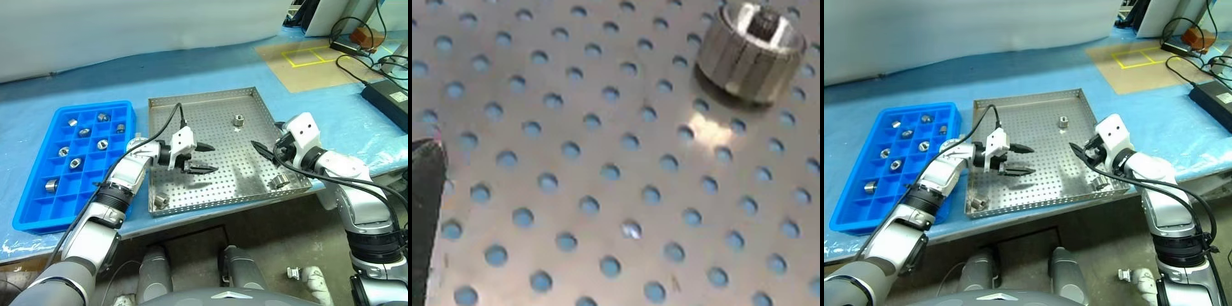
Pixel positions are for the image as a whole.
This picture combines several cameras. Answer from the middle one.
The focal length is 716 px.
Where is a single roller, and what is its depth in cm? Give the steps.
Location: (747, 51)
Edge pixels: (709, 28), (793, 77)
Size in the image = √((793 − 709)² + (77 − 28)²) = 97 px
Real size ≈ 3.4 cm
Depth = focal length × real size ÷ size in the image = 716 × 3.4 ÷ 97 = 25.1 cm
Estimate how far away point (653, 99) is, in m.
0.257
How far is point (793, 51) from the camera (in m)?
0.249
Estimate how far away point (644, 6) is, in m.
0.287
